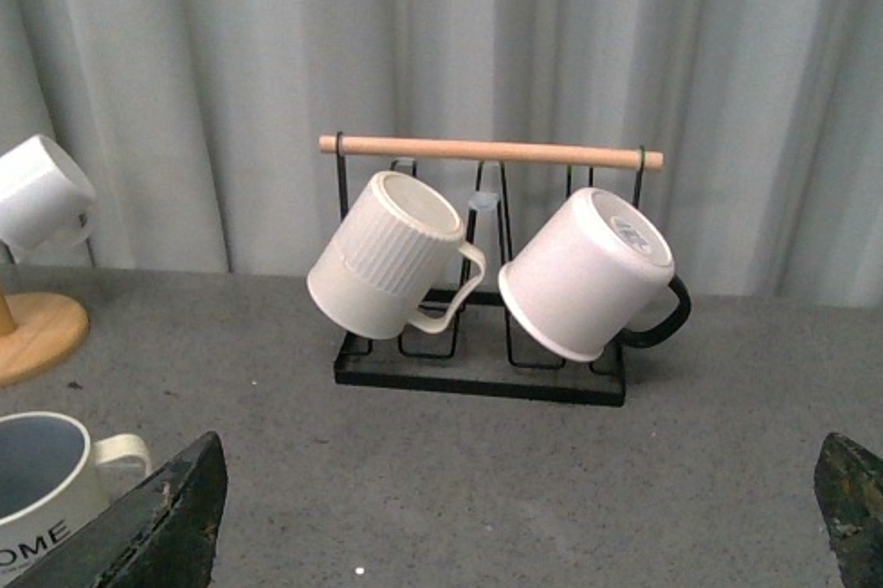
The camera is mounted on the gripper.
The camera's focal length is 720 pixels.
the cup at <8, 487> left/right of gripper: Left
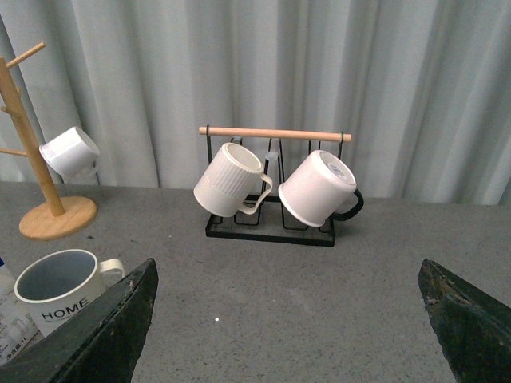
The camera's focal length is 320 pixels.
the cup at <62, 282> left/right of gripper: Left
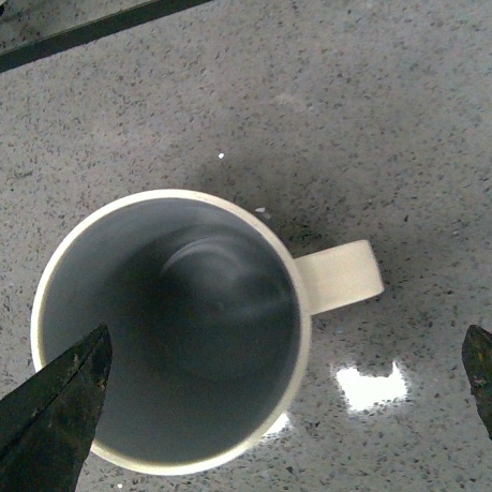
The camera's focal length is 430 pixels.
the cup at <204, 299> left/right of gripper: Left
